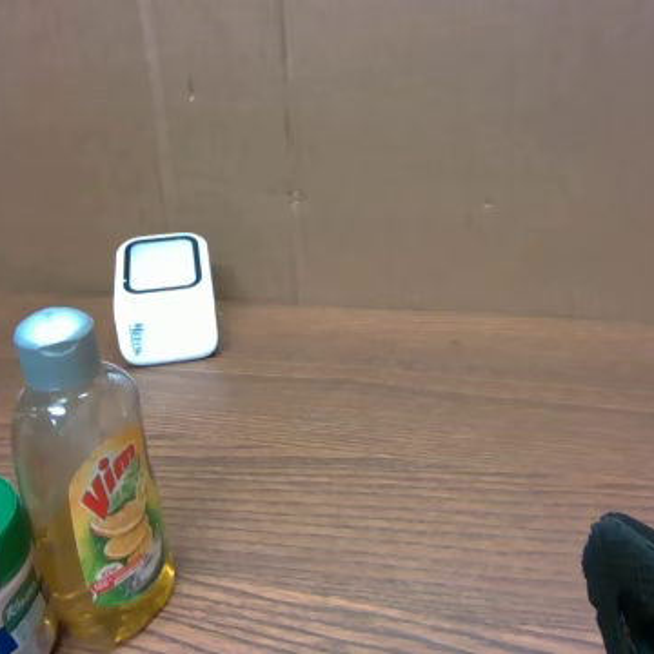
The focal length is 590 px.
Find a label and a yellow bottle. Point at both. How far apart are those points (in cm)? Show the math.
Label: pixel (115, 505), depth ≈ 26.0 cm
Yellow bottle: pixel (86, 484), depth ≈ 24.8 cm
Offset across the image ≈ 1.5 cm
Depth offset = 26.0 − 24.8 = 1.2 cm
Straight-line distance = √(offset across the image² + depth offset²) = √(1.5² + 1.2²) = 1.9 cm
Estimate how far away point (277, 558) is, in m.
0.331
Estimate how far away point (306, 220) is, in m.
0.620
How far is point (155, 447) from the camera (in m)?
0.430
